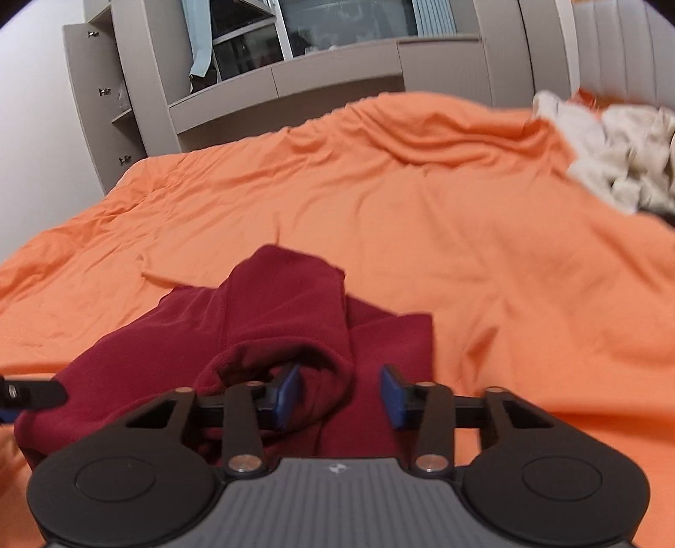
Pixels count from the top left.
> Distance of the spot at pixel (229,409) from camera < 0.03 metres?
no
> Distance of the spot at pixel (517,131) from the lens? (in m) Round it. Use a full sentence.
The distance from the camera to the spot at pixel (517,131) is 0.57 metres.
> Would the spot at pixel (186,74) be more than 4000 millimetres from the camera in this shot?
no
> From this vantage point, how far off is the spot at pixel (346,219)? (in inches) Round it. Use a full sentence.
The distance from the camera to the spot at pixel (346,219) is 18 inches.
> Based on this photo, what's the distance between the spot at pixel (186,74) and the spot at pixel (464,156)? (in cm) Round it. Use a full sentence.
The real-world distance between the spot at pixel (186,74) and the spot at pixel (464,156) is approximately 207 centimetres.
